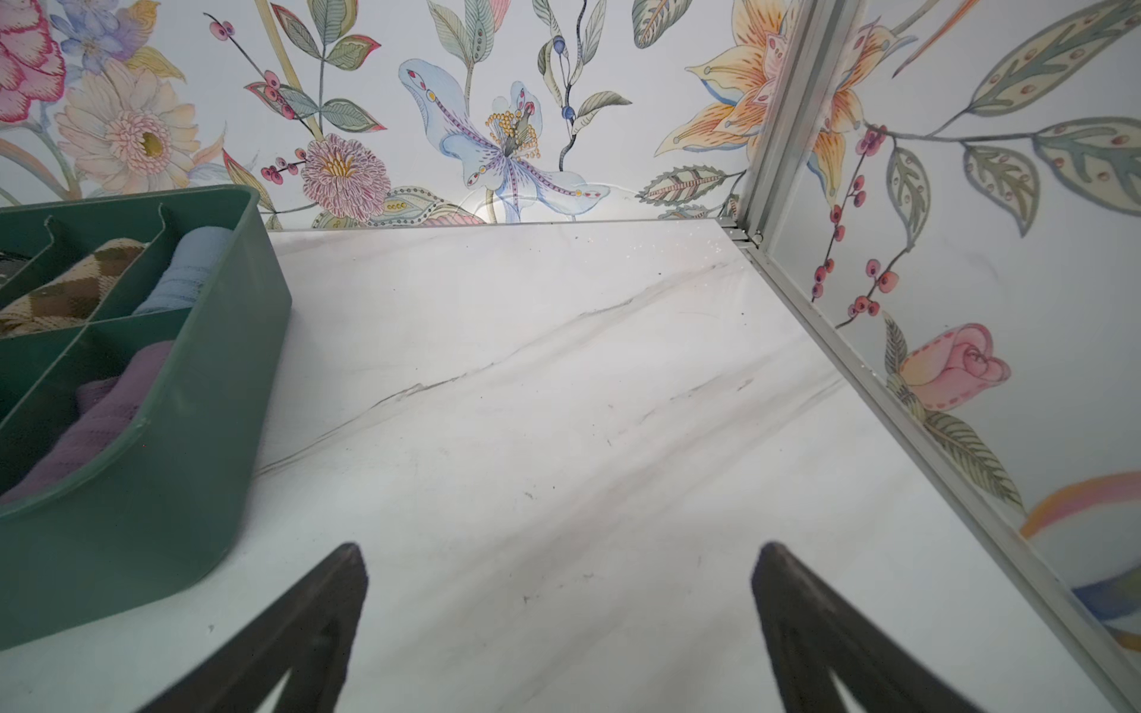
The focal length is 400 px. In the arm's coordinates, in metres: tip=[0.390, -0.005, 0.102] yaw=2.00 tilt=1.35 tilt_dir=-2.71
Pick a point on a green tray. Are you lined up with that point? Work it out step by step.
Green tray: pixel (120, 536)
Going straight down, the gripper lands at: (547, 676)
Error right in the image ≈ -0.149 m
Error up in the image ≈ 0.027 m
Image right, in the arm's axes = (cos(yaw), sin(yaw)) = (cos(2.00), sin(2.00)) = (-0.416, 0.909)
Image up, in the arm's axes = (-sin(yaw), cos(yaw)) = (-0.909, -0.416)
Move = error right × image right + error up × image up = -0.149 × (-0.416, 0.909) + 0.027 × (-0.909, -0.416) = (0.037, -0.147) m
New position = tip + move = (0.390, -0.005) + (0.037, -0.147) = (0.427, -0.152) m
Distance to move = √(0.037² + (-0.147)²) = 0.152 m
Lined up (within 0.02 m)? 0.152 ≥ 0.02, so no
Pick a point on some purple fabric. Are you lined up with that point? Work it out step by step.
Purple fabric: pixel (104, 422)
Going straight down, the gripper lands at: (547, 676)
Error right in the image ≈ -0.170 m
Error up in the image ≈ 0.059 m
Image right, in the arm's axes = (cos(yaw), sin(yaw)) = (cos(2.00), sin(2.00)) = (-0.416, 0.909)
Image up, in the arm's axes = (-sin(yaw), cos(yaw)) = (-0.909, -0.416)
Move = error right × image right + error up × image up = -0.170 × (-0.416, 0.909) + 0.059 × (-0.909, -0.416) = (0.017, -0.179) m
New position = tip + move = (0.390, -0.005) + (0.017, -0.179) = (0.407, -0.184) m
Distance to move = √(0.017² + (-0.179)²) = 0.180 m
Lined up (within 0.02 m)? 0.180 ≥ 0.02, so no
